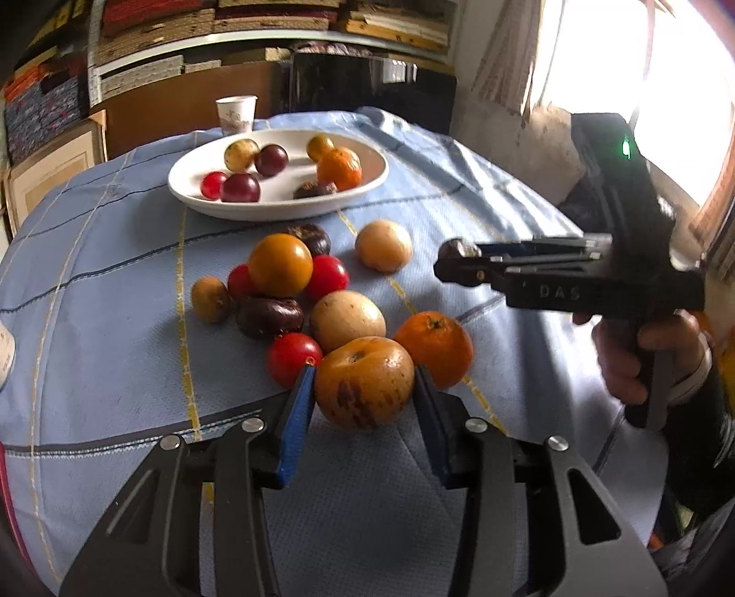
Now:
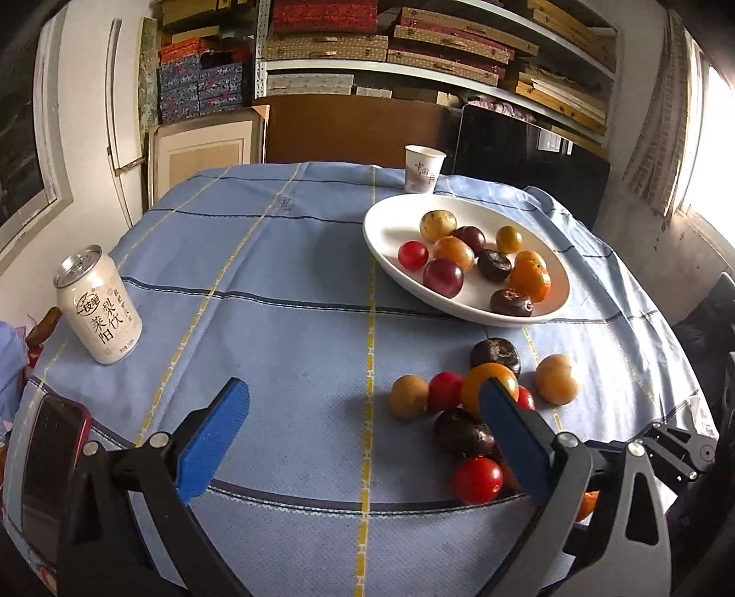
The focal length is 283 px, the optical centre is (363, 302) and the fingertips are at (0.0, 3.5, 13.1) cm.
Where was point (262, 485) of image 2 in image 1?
[103, 433]
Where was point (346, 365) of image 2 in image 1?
[160, 297]
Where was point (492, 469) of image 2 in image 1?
[303, 342]
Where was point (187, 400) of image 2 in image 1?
[50, 385]
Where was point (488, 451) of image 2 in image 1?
[294, 325]
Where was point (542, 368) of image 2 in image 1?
[359, 238]
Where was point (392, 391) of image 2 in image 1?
[190, 296]
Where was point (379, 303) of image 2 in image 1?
[189, 235]
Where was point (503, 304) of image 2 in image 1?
[301, 194]
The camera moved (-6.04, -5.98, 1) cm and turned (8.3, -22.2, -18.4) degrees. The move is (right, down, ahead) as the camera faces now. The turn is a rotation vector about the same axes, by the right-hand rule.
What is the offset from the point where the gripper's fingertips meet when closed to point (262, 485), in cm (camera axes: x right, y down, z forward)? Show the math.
Match in image 1: (103, 433)
Lens distortion: too large to triangulate
Estimated depth ≈ 13.7 cm
Right of the camera ≈ -6.1 cm
Down from the camera ≈ 11.1 cm
Offset = (right, down, depth) - fingertips = (-6.1, 11.1, 13.7) - (0.0, 3.5, 13.1) = (-6.1, 7.6, 0.6) cm
Between the fingers? no
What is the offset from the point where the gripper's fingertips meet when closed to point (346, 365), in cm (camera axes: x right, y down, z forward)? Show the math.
Match in image 1: (160, 297)
Lens distortion: too large to triangulate
Estimated depth ≈ 21.0 cm
Right of the camera = (x - centre x) × depth / focal length = (346 - 363) × 21.0 / 283 = -1.3 cm
Down from the camera = (y - centre y) × depth / focal length = (365 - 302) × 21.0 / 283 = 4.7 cm
Offset = (right, down, depth) - fingertips = (-1.3, 4.7, 21.0) - (0.0, 3.5, 13.1) = (-1.3, 1.2, 7.9) cm
Between the fingers? no
